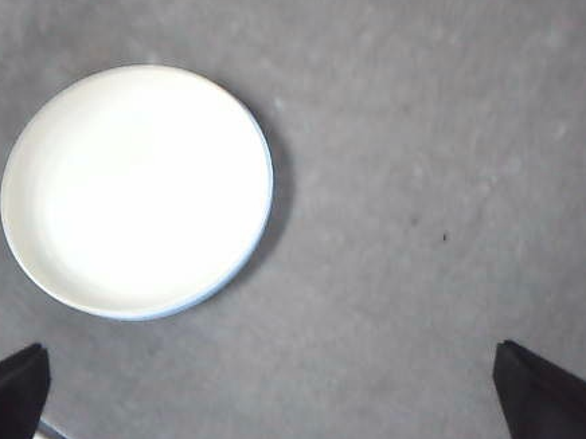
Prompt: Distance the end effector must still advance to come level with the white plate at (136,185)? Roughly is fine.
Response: approximately 348 millimetres

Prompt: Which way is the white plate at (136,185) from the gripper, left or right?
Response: left

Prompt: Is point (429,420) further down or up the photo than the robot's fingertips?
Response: down

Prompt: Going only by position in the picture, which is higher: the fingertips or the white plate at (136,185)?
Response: the white plate at (136,185)

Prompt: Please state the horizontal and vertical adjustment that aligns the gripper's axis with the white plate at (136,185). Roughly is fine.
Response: 106 millimetres to the left, then 77 millimetres down

